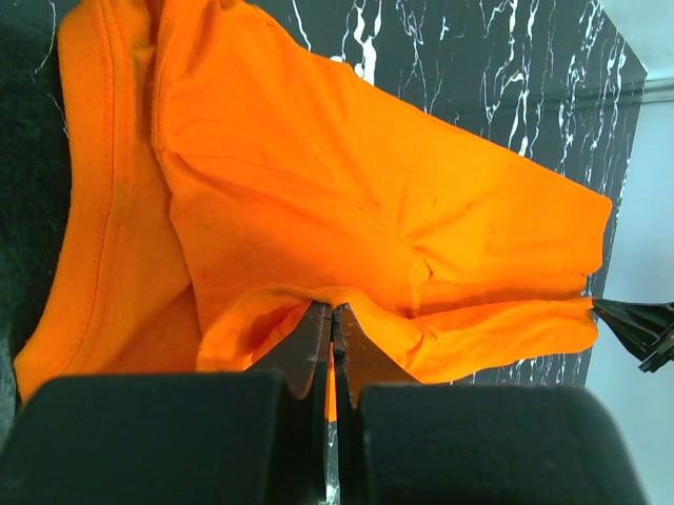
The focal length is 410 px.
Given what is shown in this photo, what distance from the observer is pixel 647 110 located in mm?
650

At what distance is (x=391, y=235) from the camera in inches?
10.76

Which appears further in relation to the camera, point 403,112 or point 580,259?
point 580,259

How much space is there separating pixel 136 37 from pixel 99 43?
14 mm

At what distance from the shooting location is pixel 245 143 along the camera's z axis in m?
0.192

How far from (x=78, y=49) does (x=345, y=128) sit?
12.9 cm

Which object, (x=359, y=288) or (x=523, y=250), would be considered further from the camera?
(x=523, y=250)

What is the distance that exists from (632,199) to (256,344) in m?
0.720

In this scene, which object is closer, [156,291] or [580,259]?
[156,291]

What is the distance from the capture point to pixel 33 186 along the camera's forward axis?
15.3 centimetres

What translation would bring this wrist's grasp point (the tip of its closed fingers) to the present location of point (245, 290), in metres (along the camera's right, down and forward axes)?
(-0.043, -0.002, 0.051)

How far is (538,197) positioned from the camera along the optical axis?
16.47 inches

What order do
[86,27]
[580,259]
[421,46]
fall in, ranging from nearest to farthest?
[86,27] → [421,46] → [580,259]

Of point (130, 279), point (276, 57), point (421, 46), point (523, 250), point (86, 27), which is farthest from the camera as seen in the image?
point (523, 250)

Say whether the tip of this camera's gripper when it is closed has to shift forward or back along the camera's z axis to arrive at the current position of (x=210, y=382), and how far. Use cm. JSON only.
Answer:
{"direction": "back", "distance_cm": 11.6}

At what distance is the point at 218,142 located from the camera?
18.4cm

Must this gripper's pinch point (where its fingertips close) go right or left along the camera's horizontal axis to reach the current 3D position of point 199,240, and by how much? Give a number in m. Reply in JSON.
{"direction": "left", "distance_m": 0.062}

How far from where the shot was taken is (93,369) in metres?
0.161

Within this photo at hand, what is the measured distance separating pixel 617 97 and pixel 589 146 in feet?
0.356

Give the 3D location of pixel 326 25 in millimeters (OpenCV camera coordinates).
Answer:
(-6, -129, 228)

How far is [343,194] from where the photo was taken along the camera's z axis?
0.237 m

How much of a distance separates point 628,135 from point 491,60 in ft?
1.325

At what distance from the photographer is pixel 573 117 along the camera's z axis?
465 mm

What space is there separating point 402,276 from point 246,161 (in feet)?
0.463

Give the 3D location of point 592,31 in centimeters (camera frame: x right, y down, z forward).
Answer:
(28.8, -25.6, 46.1)

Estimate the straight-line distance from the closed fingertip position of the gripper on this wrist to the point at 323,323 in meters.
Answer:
0.035

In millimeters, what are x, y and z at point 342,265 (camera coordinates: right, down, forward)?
(3, 6, 247)
